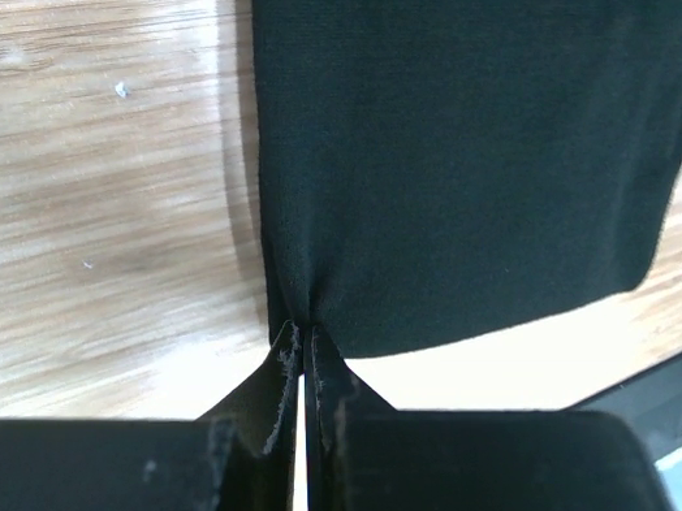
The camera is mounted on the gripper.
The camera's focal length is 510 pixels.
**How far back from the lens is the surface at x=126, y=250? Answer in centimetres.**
12.5 centimetres

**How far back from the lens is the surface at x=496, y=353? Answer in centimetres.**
22.2 centimetres

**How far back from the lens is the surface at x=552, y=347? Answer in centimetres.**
24.2 centimetres

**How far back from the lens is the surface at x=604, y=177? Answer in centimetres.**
19.3 centimetres

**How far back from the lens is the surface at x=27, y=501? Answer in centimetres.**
2.9 centimetres

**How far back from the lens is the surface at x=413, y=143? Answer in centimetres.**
14.6 centimetres

